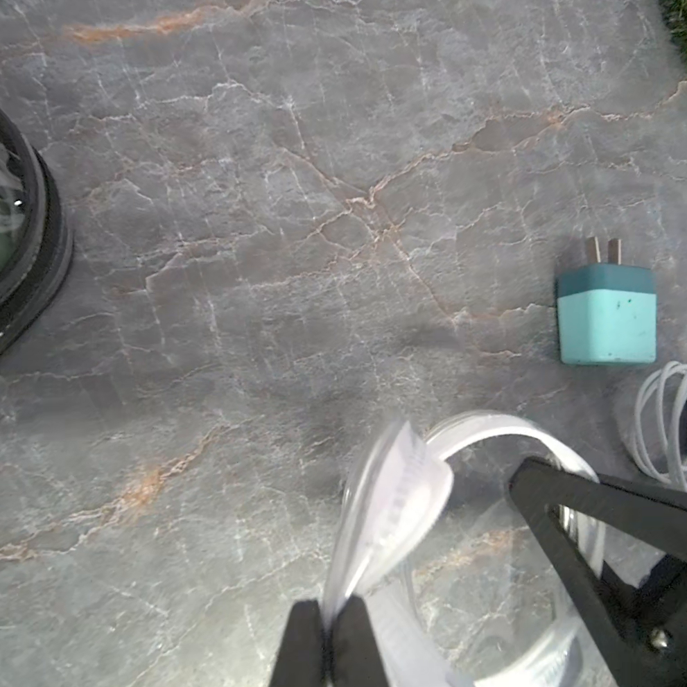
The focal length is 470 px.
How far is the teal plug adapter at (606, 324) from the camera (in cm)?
21.4
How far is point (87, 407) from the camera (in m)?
0.18
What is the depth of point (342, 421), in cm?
20.6
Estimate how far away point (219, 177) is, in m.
0.20
